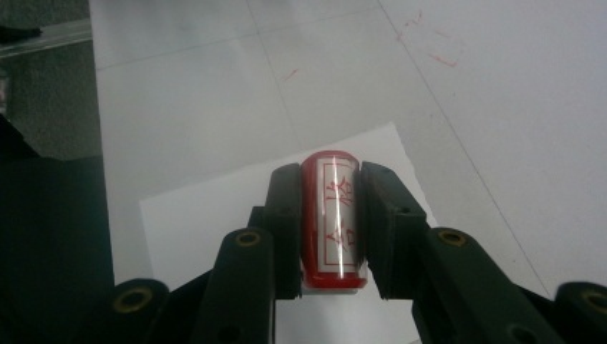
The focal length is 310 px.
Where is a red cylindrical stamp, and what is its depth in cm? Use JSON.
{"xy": [331, 254], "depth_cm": 8.6}
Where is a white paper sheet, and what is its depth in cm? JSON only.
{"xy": [191, 215], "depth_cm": 16.0}
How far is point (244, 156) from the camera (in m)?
0.174
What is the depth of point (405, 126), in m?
0.186
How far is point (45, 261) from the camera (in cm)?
21.1
